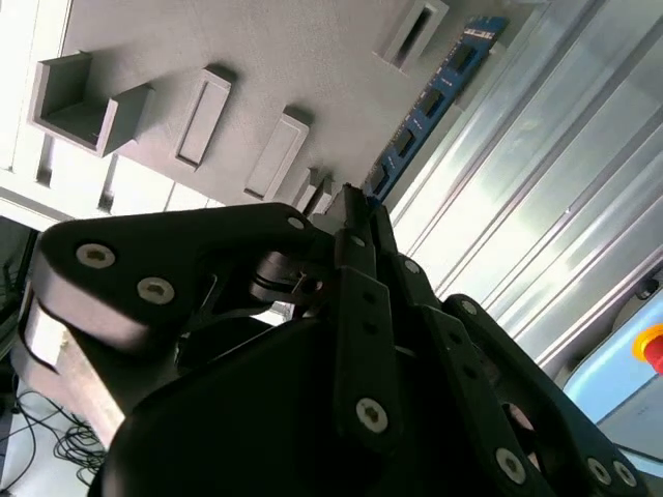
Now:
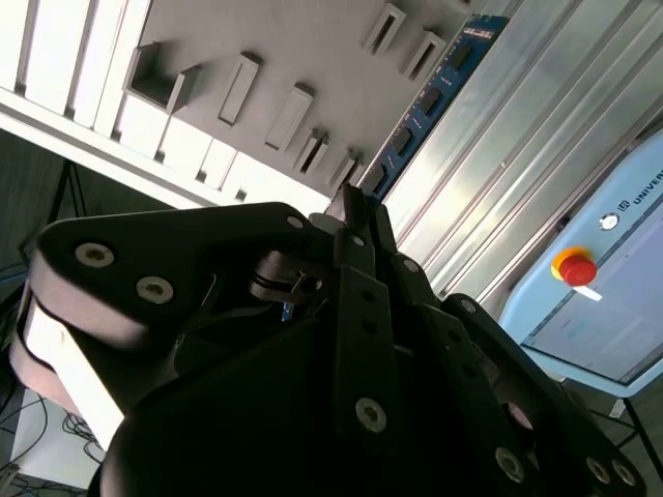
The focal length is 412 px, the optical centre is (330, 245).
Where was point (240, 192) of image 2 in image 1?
hidden
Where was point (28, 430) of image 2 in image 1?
[17, 458]
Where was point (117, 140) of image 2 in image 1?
[46, 182]
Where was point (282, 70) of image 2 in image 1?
[265, 90]
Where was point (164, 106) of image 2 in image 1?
[91, 145]
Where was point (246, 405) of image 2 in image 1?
on the gripper
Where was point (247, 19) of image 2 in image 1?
[212, 17]
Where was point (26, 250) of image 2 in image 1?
[10, 270]
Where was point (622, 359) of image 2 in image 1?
out of view
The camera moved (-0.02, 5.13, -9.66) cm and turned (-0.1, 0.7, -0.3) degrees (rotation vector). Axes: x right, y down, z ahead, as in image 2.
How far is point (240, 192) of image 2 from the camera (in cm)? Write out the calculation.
In image 1: hidden, so can't triangulate
Depth by eye ≈ 38.5 cm
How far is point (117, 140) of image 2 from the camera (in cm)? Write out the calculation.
In image 1: (46, 182)
Lens distortion: small
Corrected for the turn = (46, 182) rotated by (0.1, -0.7, 0.3) degrees = (39, 179)
Disparity in x = 39 - 117 = -78 px
Pixels from centre = 39 - 330 = -291 px
Depth = (focal length * move right - pixels from centre * move ahead) / disparity = (412 * (-0.02) - (-291) * (-9.66)) / (-78) = (-8.24 - 2811.06) / (-78) = -2819.3 / (-78) = 36.1 cm
